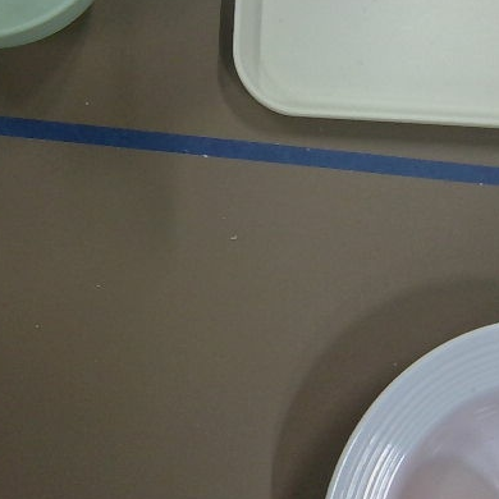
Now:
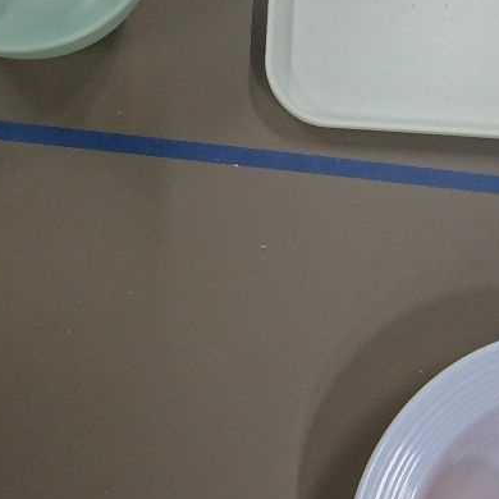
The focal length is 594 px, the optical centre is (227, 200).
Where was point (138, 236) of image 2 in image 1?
[106, 228]
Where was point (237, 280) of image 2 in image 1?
[207, 272]
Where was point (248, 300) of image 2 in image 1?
[218, 292]
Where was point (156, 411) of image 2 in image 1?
[125, 406]
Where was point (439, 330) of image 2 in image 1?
[413, 321]
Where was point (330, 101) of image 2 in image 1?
[301, 90]
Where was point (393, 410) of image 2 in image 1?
[366, 402]
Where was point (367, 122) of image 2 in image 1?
[338, 110]
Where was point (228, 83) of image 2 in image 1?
[197, 73]
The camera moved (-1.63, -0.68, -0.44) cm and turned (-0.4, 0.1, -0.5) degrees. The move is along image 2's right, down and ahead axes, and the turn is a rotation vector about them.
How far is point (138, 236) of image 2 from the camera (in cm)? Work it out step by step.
Match in image 1: (106, 228)
Lens distortion: small
Corrected for the turn = (106, 228) rotated by (0.4, -0.1, 0.5) degrees = (105, 223)
Shift in x = 105 - 138 = -33 px
Pixels from centre = 105 - 227 = -122 px
Depth = (focal length * move right - pixels from centre * move ahead) / shift = (594 * (-1.63) - (-122) * (-0.44)) / (-33) = (-968.22 - 53.68) / (-33) = -1021.9 / (-33) = 31.0 cm
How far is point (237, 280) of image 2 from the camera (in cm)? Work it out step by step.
Match in image 1: (207, 272)
Lens distortion: small
Corrected for the turn = (207, 272) rotated by (0.4, -0.1, 0.5) degrees = (205, 268)
Shift in x = 205 - 237 = -32 px
Pixels from centre = 205 - 227 = -22 px
Depth = (focal length * move right - pixels from centre * move ahead) / shift = (594 * (-1.63) - (-22) * (-0.44)) / (-32) = (-968.22 - 9.68) / (-32) = -977.9 / (-32) = 30.6 cm
